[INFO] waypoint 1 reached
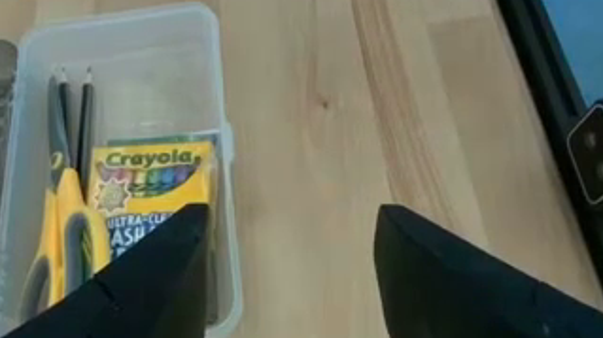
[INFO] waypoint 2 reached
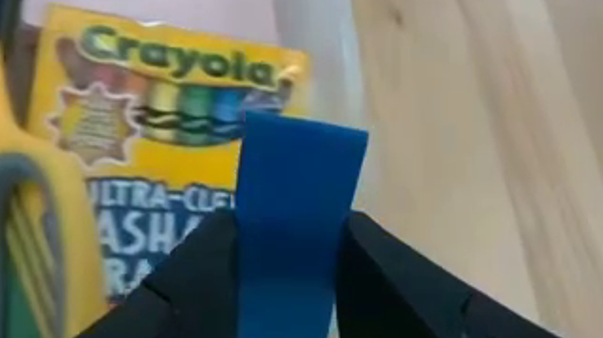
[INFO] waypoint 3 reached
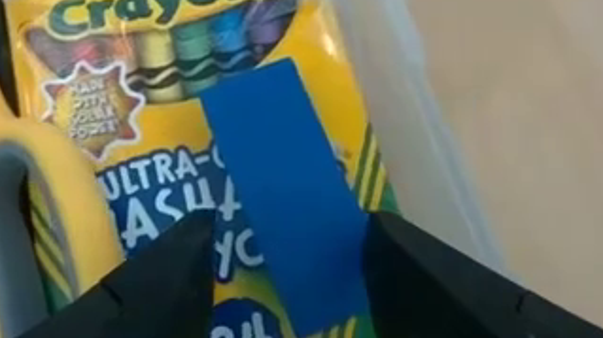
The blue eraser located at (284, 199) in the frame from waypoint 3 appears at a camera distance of 102 millimetres.
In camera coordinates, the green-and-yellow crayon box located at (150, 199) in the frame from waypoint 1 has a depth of 328 millimetres.
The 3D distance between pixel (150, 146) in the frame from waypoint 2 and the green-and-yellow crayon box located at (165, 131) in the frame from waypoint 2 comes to 5 millimetres.
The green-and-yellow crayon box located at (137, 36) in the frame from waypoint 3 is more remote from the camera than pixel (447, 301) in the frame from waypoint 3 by 38 millimetres.
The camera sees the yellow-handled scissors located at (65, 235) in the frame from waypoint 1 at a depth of 315 millimetres.
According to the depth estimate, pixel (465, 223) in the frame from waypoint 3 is 147 millimetres from the camera.
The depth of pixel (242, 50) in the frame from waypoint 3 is 113 millimetres.
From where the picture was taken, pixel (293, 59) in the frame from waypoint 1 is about 417 millimetres away.
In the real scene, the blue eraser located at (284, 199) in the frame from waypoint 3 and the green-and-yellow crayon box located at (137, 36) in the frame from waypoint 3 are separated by 42 millimetres, point to point.
